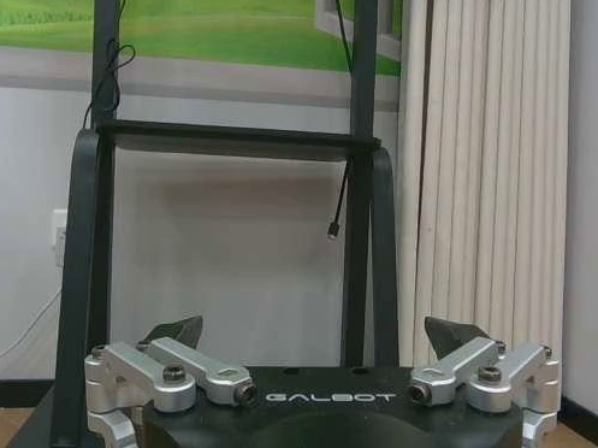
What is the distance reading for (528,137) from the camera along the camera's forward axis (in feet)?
3.352

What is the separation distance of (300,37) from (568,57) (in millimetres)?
595

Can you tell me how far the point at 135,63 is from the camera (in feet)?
3.392

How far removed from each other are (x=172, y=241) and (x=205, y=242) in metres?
0.073

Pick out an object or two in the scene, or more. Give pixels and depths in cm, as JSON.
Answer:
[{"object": "white curtain", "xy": [490, 142], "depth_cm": 101.1}]

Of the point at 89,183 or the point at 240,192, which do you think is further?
the point at 240,192

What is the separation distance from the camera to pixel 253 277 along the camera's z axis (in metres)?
1.101

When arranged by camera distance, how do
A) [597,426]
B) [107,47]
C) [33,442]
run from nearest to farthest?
[33,442]
[107,47]
[597,426]

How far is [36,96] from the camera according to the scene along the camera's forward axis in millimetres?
1004

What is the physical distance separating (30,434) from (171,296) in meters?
0.393

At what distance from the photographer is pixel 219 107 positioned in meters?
1.066

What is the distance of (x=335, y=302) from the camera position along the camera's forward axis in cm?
113.3

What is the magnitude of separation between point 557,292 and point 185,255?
83.7 centimetres

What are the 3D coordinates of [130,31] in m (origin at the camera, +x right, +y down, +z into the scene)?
(-0.372, -0.425, 1.026)

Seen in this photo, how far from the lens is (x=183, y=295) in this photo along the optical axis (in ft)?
3.539

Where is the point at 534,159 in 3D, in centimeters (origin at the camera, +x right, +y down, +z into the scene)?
(51.3, -14.0, 102.6)

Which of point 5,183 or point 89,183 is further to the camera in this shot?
point 5,183

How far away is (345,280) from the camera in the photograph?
103.6cm
